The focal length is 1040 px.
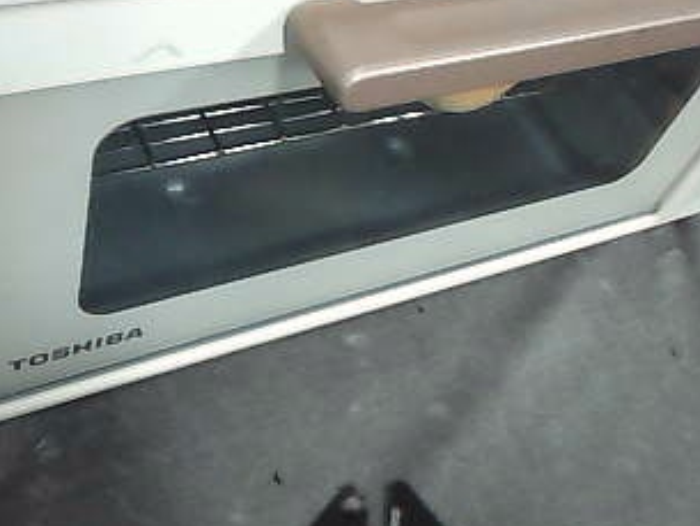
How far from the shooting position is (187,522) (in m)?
0.359

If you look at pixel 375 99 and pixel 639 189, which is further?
pixel 639 189

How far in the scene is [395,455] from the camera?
39.5 centimetres

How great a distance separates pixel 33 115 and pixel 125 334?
116 mm

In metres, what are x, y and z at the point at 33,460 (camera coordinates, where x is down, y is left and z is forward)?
(0.067, 0.108, 0.358)

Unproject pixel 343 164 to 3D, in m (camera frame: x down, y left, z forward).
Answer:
(-0.042, 0.003, 0.447)

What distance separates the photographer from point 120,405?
0.378 meters

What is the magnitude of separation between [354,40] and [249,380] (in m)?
0.198

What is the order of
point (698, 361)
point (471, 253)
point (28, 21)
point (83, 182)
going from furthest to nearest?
point (698, 361), point (471, 253), point (83, 182), point (28, 21)

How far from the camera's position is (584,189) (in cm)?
41.2

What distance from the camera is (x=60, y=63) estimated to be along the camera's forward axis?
217 millimetres

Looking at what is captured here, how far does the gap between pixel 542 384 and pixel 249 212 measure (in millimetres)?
141

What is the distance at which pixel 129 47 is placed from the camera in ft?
0.728

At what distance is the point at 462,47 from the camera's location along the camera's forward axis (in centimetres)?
23.6

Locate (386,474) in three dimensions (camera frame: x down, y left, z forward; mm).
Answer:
(79, -14, 390)

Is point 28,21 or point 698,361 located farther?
point 698,361

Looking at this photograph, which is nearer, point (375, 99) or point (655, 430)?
point (375, 99)

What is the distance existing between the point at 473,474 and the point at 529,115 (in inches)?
7.07

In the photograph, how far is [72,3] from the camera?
206mm

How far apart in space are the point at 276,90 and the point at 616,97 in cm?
21.1

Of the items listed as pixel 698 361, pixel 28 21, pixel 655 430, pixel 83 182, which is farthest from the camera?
pixel 698 361

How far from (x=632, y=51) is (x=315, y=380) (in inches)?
7.58

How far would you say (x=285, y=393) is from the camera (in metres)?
0.399
